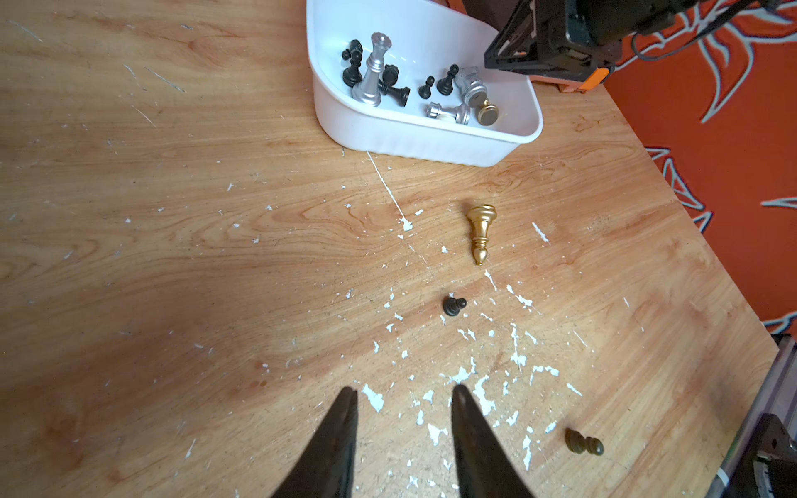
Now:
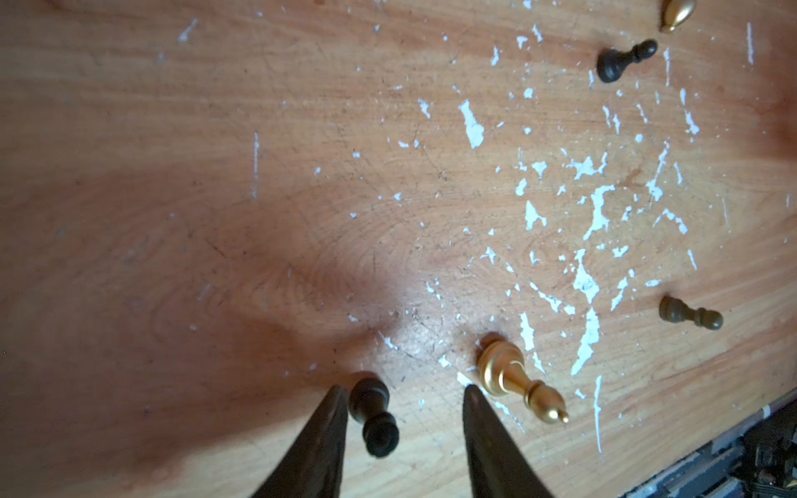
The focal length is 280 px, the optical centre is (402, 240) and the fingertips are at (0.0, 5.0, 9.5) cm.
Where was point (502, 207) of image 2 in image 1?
[411, 440]
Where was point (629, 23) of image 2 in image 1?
[455, 273]
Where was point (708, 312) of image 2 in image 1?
[591, 440]
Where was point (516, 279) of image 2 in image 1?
[439, 489]
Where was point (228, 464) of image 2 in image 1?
out of view
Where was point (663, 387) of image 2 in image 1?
out of view
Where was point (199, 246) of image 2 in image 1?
out of view
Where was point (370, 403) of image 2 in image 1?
out of view
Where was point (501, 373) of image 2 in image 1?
out of view
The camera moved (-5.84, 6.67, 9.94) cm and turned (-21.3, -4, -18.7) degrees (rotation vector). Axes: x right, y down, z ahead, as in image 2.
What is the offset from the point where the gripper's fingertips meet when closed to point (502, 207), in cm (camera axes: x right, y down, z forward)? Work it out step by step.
Match in image 1: (411, 440)
Lens distortion: small
Without the rotation = (411, 440) rotated by (21.3, 4, 18.7) degrees = (388, 309)
Shift in x = 388 - 502 = -114 px
Pixels from centre = 388 - 402 = -14 px
Depth = (focal length * move right - pixels from centre * move ahead) / shift = (280 * (-5.84) - (-14) * 9.94) / (-114) = (-1635.2 - (-139.16)) / (-114) = -1496.04 / (-114) = 13.1 cm
Right of the camera = (x - centre x) * depth / focal length = (502 - 402) * 13.1 / 280 = 4.7 cm
Down from the camera = (y - centre y) * depth / focal length = (207 - 240) * 13.1 / 280 = -1.5 cm
Offset = (right, down, depth) - fingertips = (4.7, -1.5, 13.1) - (0.0, 5.0, 9.5) = (4.7, -6.5, 3.6) cm
Would the fingertips close on that exact spot? no
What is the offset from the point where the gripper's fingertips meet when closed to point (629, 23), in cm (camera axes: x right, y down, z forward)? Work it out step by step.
Match in image 1: (455, 273)
Lens distortion: small, but non-square pixels can throw off triangulation
Depth ≈ 16.1 cm
Right of the camera ≈ 13.1 cm
Down from the camera ≈ -11.8 cm
Offset = (right, down, depth) - fingertips = (13.1, -11.8, 16.1) - (0.0, 5.0, 9.5) = (13.1, -16.8, 6.6) cm
Would the fingertips close on that exact spot? no
